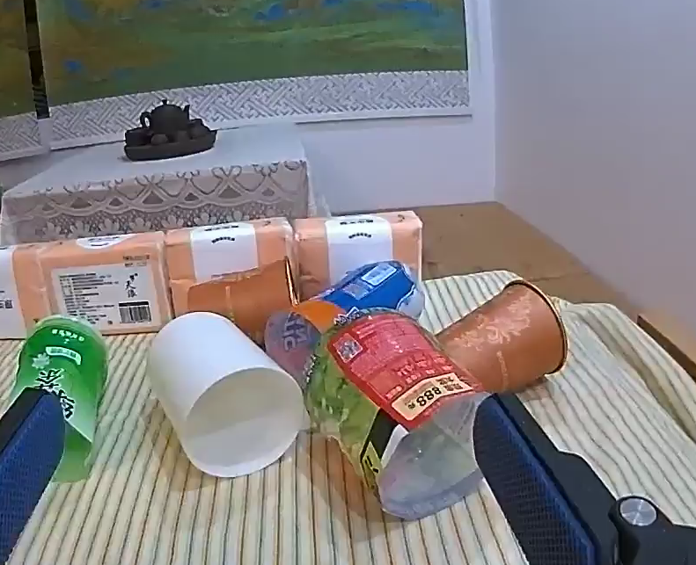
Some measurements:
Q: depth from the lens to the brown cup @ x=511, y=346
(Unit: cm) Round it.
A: 34 cm.
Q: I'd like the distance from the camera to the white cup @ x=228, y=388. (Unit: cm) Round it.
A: 29 cm.
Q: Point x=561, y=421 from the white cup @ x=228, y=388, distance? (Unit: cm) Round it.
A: 22 cm.
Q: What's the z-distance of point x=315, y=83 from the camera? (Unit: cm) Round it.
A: 174 cm.
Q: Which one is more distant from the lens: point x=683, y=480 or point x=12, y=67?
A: Point x=12, y=67.
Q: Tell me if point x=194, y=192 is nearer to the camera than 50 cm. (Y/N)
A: N.
